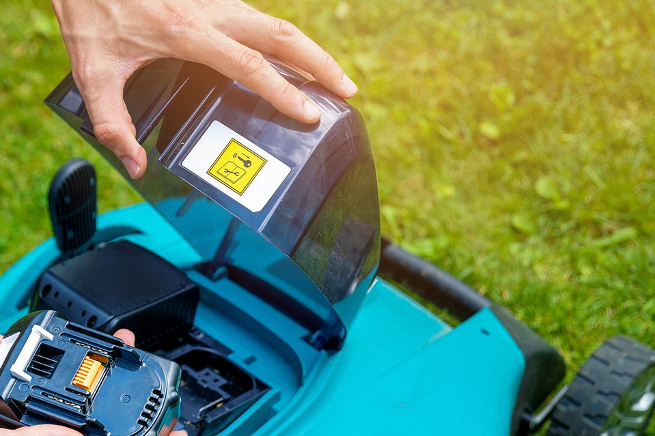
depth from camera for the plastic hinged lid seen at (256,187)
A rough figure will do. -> About 91 cm
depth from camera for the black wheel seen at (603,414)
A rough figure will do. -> About 111 cm
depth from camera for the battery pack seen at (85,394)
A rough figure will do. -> About 86 cm
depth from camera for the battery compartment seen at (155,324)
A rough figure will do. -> About 101 cm
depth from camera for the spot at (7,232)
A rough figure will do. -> About 147 cm
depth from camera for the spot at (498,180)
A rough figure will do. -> About 151 cm
